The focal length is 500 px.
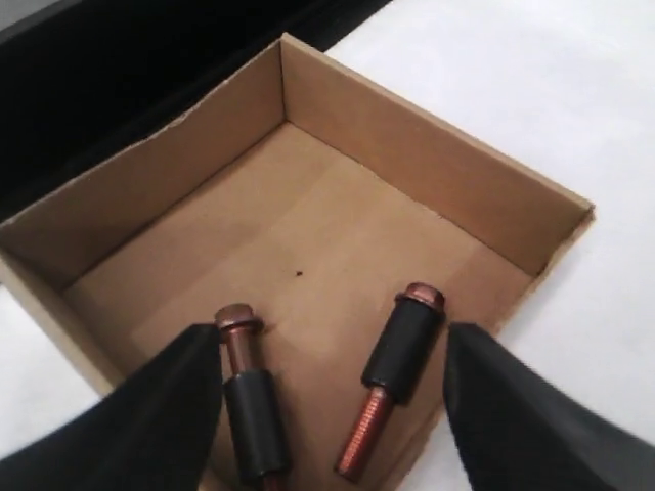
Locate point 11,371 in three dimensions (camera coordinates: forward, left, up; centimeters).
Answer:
(19.1, 11.9, -5.6)

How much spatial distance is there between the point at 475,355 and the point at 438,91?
0.203 metres

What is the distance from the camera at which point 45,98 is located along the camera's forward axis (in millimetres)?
244

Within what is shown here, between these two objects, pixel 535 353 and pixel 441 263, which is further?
pixel 441 263

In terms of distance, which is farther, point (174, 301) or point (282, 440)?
point (174, 301)

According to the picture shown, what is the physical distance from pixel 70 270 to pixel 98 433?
0.147 meters

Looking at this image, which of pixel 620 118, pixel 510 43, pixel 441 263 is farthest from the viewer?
pixel 510 43

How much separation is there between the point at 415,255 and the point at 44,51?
0.190 m

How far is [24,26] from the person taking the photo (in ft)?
0.723

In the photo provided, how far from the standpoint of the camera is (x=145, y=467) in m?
0.075

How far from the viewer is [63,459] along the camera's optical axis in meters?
0.066

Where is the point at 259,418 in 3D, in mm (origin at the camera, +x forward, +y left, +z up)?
(170, 23, -65)

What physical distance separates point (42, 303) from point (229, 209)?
90 millimetres

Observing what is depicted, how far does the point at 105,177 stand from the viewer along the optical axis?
0.616ft

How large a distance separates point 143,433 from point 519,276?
0.574 feet

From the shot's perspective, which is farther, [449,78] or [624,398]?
[449,78]

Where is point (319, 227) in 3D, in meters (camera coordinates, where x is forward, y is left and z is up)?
(0.225, 0.004, -0.002)

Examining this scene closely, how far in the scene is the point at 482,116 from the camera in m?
0.264

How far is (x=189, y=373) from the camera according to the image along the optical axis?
0.095m

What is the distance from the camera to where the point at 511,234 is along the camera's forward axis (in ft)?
0.665

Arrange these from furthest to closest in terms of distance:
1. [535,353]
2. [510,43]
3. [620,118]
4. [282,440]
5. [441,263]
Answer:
[510,43] → [620,118] → [441,263] → [535,353] → [282,440]

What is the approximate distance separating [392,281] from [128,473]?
0.153m

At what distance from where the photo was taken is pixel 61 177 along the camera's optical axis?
0.865ft
